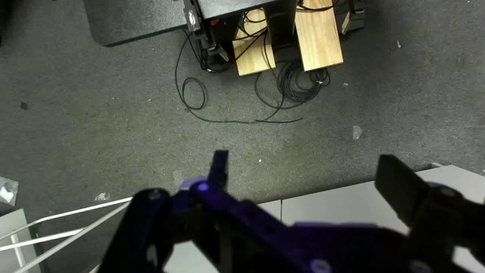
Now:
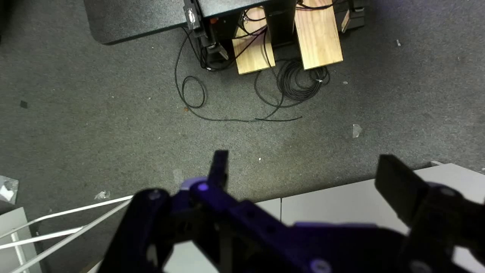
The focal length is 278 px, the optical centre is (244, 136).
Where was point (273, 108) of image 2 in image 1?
[273, 109]
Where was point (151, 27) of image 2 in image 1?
[151, 28]
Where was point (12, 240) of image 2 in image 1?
[11, 242]
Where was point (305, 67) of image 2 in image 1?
[305, 69]
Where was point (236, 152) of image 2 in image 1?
[236, 153]
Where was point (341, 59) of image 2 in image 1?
[341, 60]
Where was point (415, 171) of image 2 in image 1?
[416, 172]
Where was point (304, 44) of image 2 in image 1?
[305, 46]
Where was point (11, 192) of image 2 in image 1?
[11, 194]
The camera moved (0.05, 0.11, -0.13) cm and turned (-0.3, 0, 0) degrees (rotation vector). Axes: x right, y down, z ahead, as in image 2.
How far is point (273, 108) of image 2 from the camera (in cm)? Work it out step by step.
Same point in image 1: (273, 109)
Lens distortion: small
With the camera's turn undone = (273, 109) rotated by (0.3, 0, 0) degrees = (273, 108)
Shift in x = 273 - 273 = 0 px, too small to triangulate
Estimated depth ≈ 122.9 cm
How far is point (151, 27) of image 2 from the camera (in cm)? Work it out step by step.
Same point in image 1: (151, 28)
Lens distortion: small
With the camera's turn undone = (151, 28) rotated by (0.3, 0, 0) degrees = (151, 26)
Shift in y = 26 - 27 = -1 px, too small to triangulate
Estimated depth ≈ 45.2 cm
